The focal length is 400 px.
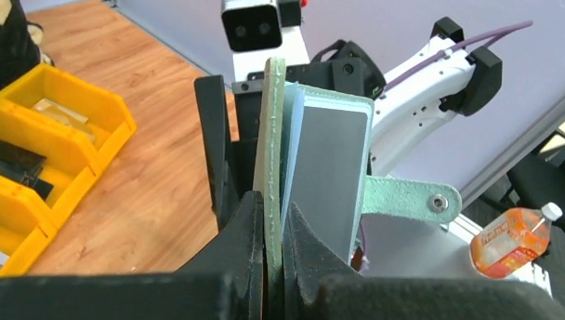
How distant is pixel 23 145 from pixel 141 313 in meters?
0.675

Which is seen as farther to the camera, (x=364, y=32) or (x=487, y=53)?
(x=364, y=32)

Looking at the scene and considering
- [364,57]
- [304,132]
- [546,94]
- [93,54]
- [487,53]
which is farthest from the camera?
[93,54]

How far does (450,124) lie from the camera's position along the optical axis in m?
0.844

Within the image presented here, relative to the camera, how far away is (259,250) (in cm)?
9.4

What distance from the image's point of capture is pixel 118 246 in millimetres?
579

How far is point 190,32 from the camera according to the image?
1.014 metres

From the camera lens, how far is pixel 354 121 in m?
0.189

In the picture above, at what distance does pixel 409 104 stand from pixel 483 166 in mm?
493

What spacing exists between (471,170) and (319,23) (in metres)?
0.461

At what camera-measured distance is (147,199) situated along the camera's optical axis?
65.1cm

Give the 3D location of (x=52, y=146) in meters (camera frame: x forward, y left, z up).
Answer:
(0.583, 0.339, 0.020)

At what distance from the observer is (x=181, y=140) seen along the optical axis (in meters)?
0.772

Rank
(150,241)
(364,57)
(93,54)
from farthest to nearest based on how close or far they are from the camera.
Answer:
(93,54) → (150,241) → (364,57)

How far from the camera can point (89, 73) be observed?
78.9 centimetres

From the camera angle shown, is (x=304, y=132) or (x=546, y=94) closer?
(x=304, y=132)

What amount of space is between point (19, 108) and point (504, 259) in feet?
2.982

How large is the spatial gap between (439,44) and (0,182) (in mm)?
563

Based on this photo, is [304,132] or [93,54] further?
[93,54]

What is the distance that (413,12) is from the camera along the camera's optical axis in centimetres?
77.9

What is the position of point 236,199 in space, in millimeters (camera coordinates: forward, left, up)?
(261, 30, -26)

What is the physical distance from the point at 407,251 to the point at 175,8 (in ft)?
2.602

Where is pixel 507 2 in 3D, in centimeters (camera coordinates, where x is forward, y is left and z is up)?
(70.4, -39.9, 27.9)
